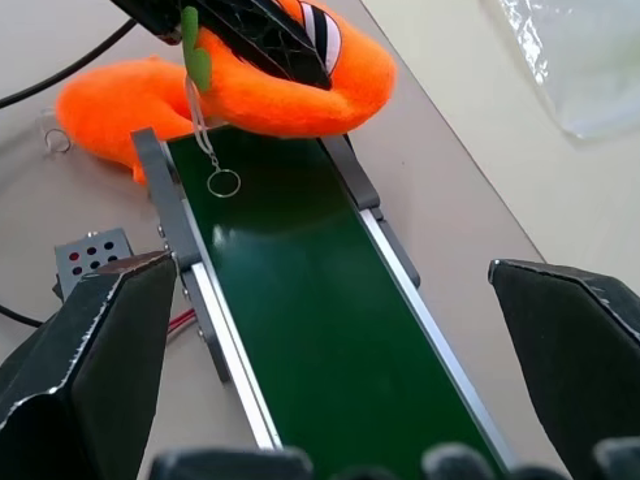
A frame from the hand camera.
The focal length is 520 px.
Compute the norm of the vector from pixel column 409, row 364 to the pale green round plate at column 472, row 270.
Not in frame.

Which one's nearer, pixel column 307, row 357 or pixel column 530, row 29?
Pixel column 307, row 357.

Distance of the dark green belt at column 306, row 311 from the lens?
0.243 metres.

